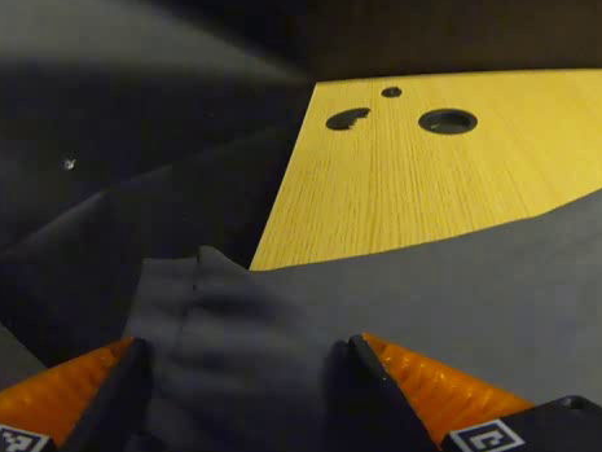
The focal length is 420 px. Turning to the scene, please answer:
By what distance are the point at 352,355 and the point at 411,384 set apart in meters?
0.035

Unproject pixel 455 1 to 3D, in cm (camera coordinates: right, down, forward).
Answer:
(15.8, -23.2, 32.4)

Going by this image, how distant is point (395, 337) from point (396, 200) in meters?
0.126

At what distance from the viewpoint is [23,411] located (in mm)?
82

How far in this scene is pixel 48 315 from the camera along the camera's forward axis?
14.83 inches

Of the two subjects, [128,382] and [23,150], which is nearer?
[128,382]

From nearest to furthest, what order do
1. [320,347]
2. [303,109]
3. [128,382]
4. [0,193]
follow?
[128,382]
[320,347]
[0,193]
[303,109]

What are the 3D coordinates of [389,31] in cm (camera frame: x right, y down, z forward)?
(9.4, -21.3, 36.4)

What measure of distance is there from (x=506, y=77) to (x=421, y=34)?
10.8 cm

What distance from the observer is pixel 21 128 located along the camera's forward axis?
12.74 inches

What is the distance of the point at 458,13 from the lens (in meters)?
0.336

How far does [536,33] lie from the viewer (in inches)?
13.44

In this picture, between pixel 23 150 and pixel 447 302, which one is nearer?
pixel 447 302

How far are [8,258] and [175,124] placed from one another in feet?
0.788

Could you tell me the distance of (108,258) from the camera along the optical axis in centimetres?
40.2

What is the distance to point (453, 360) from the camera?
0.154 metres

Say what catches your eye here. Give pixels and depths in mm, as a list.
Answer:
- pale wood-grain tabletop (452,176): 275 mm

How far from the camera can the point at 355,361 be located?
0.143 meters
